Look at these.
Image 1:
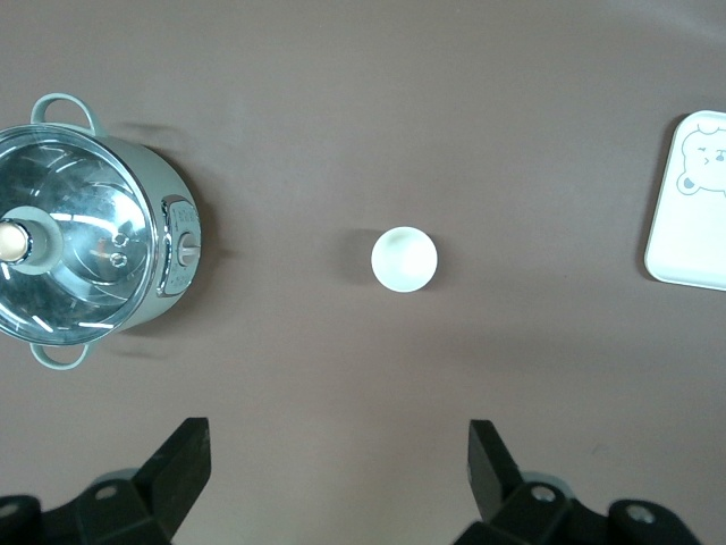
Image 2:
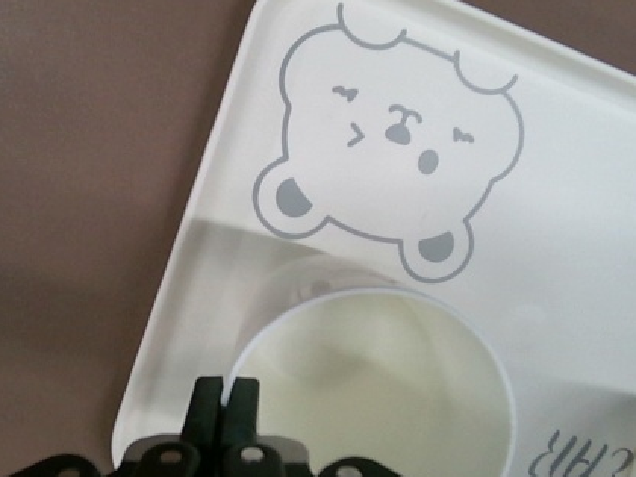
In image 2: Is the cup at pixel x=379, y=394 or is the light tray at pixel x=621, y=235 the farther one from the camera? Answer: Looks like the light tray.
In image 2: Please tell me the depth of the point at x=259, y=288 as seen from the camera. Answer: 22.5 centimeters or so.
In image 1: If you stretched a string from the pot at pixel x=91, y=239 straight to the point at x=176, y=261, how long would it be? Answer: About 11.8 centimeters, straight-line.
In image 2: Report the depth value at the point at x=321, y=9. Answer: The depth is 21.4 centimeters.
